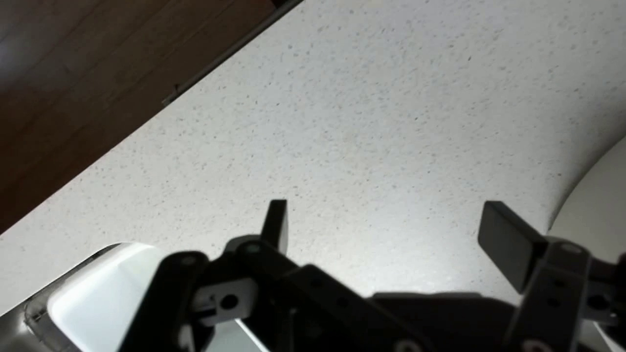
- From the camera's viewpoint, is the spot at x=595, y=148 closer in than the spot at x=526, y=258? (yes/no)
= No
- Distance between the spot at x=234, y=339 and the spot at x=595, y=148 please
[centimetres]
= 57.3
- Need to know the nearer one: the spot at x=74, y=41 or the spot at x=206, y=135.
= spot at x=206, y=135
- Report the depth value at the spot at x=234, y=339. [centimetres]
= 59.4
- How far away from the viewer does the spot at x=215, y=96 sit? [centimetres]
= 42.3
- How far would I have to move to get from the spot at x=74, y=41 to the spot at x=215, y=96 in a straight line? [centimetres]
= 127.6
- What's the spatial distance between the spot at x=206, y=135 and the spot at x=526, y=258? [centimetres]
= 38.7
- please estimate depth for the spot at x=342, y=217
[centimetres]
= 46.6
